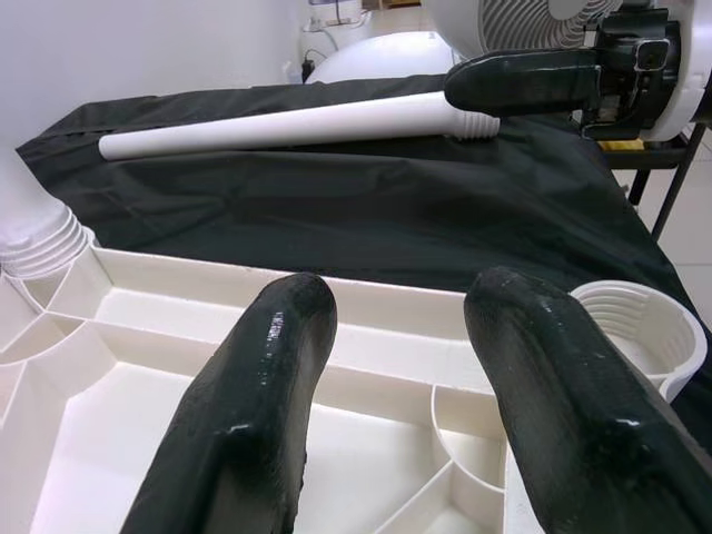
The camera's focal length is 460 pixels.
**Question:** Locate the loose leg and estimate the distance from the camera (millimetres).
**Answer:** (x=278, y=128), 410mm

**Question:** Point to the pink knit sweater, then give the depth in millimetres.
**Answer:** pink knit sweater not visible

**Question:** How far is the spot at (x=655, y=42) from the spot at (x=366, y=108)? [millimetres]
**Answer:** approx. 238mm

